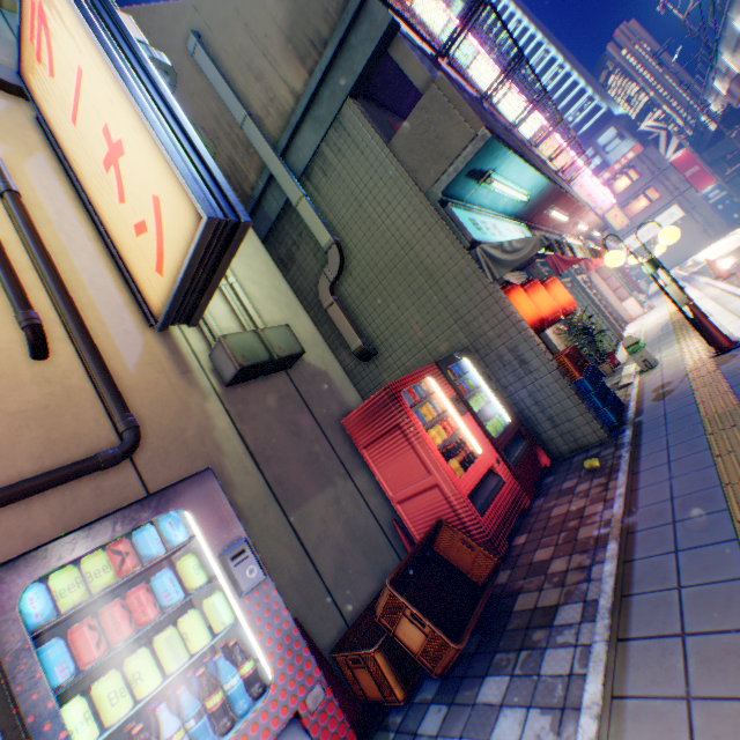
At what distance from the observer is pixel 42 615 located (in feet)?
5.60

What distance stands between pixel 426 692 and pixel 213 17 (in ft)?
36.3

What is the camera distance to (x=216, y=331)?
401 cm

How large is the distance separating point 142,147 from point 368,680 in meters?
4.46

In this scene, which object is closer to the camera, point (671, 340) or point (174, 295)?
point (174, 295)

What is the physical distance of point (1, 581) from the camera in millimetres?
1587

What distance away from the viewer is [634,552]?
262cm

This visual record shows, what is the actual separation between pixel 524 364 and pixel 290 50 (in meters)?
6.72

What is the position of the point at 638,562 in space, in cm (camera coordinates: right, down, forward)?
(181, 130, 250)

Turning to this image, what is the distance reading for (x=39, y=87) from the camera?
373 centimetres

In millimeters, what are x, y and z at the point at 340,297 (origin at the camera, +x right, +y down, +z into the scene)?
(-567, -1389, 7109)

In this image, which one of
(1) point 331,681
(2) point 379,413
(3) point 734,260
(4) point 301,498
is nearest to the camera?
(1) point 331,681

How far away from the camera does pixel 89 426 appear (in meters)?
2.91

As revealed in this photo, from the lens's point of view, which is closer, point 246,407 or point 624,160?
point 246,407

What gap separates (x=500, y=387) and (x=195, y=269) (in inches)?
175

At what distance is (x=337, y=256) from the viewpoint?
21.7ft

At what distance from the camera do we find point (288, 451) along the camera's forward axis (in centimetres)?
389

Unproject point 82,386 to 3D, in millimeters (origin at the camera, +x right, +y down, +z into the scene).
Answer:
(-2352, 137, 3029)

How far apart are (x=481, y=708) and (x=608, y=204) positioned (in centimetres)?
2773

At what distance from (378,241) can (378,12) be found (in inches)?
125

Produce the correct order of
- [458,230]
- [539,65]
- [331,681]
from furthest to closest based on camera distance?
[539,65] → [458,230] → [331,681]

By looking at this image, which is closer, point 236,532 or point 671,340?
point 236,532

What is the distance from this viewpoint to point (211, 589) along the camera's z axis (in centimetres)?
233
